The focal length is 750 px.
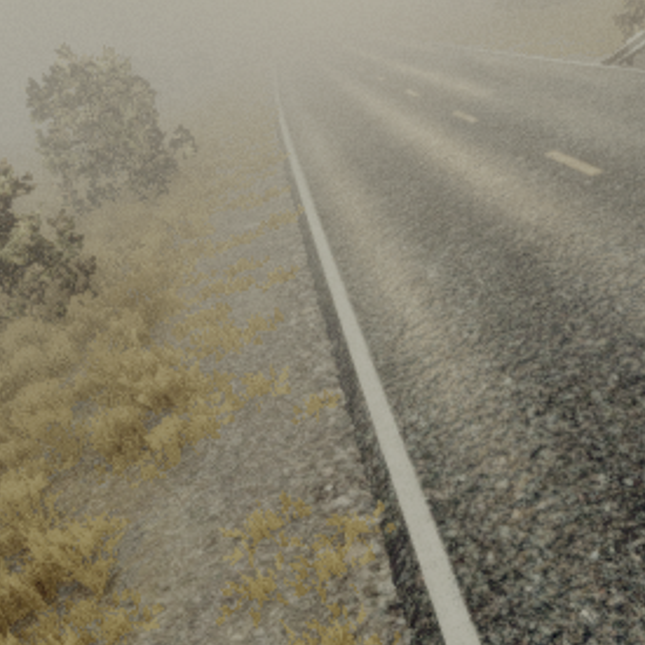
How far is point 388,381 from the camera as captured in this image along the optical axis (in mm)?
6496

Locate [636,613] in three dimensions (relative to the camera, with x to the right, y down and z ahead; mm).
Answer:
(1518, 1401, 3356)

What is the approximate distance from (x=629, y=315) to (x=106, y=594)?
456 cm

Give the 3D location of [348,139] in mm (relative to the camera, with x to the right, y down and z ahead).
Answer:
(673, -4105, 17991)

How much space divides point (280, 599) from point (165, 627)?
0.81 m

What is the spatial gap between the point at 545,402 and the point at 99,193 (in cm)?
1676

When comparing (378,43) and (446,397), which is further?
(378,43)

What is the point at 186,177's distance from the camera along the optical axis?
62.4 ft

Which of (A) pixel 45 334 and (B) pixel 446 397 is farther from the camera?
(A) pixel 45 334

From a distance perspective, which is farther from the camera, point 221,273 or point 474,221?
point 221,273

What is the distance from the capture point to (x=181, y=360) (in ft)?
29.5

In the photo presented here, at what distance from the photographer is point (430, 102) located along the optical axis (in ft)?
62.4

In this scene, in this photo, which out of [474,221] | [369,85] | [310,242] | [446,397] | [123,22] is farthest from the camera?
[123,22]

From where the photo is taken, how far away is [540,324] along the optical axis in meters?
6.40

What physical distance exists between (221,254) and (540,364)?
26.3 feet

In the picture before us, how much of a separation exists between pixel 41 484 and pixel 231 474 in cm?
149

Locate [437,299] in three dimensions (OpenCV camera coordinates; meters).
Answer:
(1.20, -0.21, 7.71)

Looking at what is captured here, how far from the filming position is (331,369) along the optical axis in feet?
24.3

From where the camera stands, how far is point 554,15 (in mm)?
26835

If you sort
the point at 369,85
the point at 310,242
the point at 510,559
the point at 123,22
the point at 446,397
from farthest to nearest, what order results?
the point at 123,22
the point at 369,85
the point at 310,242
the point at 446,397
the point at 510,559

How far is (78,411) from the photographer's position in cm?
857
